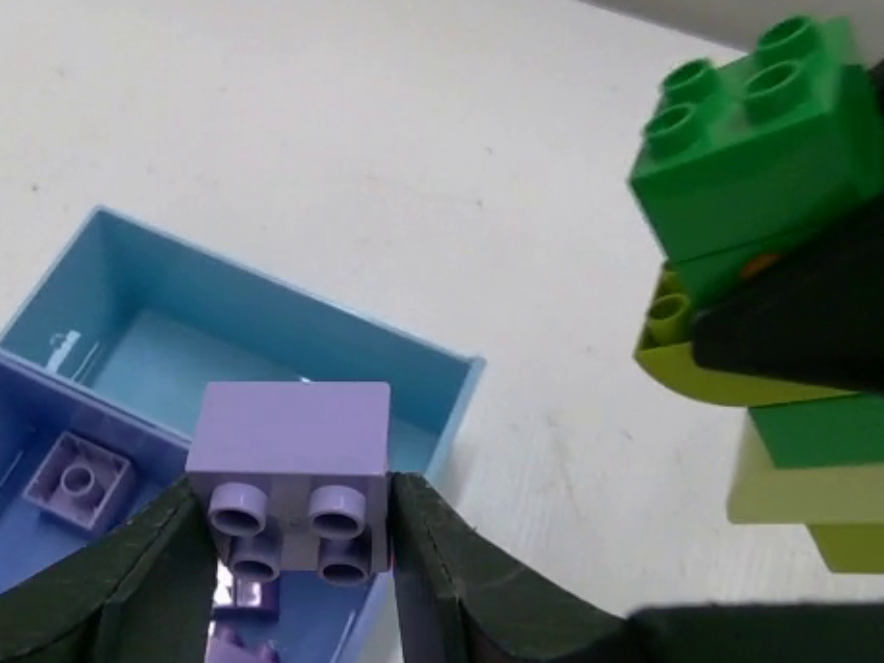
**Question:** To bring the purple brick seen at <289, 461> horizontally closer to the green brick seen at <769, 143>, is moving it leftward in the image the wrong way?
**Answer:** Yes.

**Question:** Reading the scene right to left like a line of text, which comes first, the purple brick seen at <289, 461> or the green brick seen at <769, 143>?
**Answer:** The green brick.

